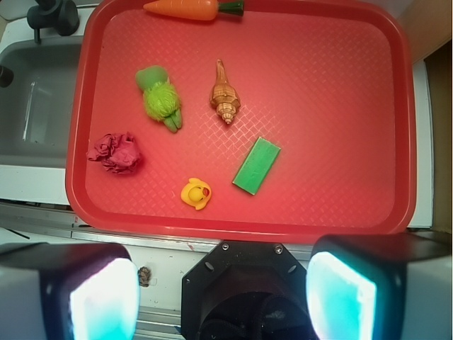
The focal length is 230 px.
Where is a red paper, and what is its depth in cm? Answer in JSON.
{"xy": [115, 150], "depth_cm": 25.1}
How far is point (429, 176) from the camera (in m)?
0.281
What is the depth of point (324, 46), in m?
0.289
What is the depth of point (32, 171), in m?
0.292
